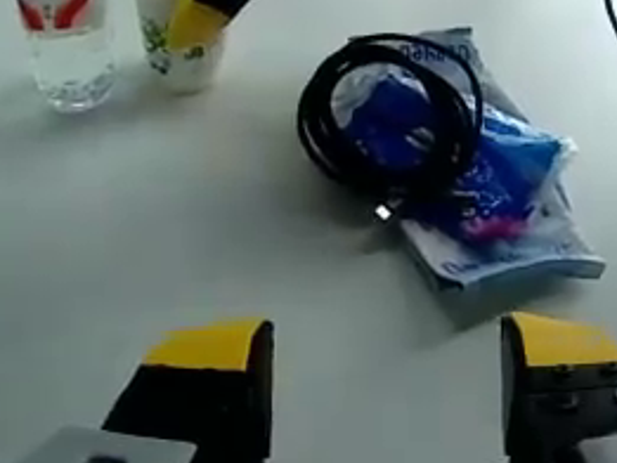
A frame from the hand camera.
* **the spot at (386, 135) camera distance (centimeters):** 28.9
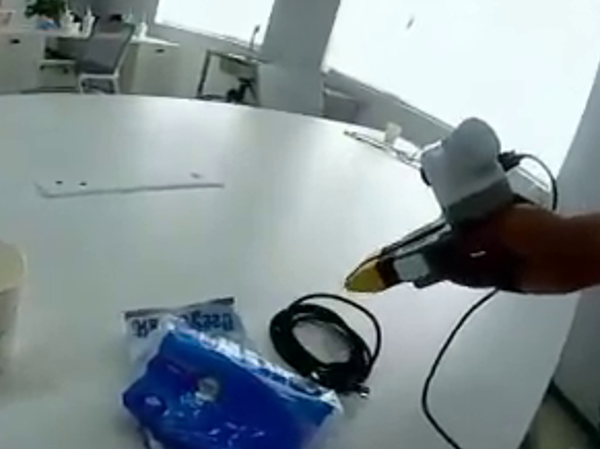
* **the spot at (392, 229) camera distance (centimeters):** 81.6
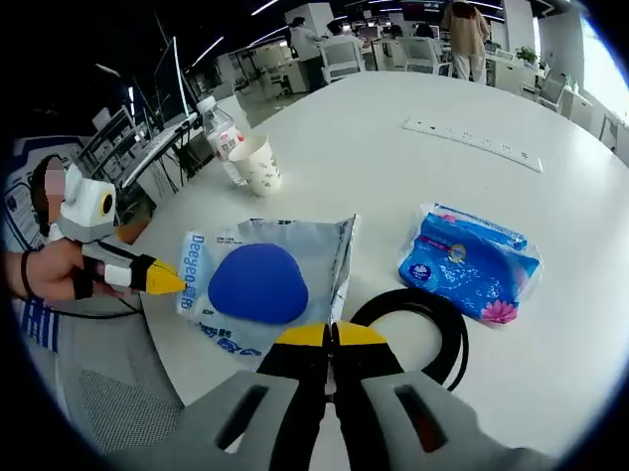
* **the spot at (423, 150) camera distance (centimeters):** 29.1
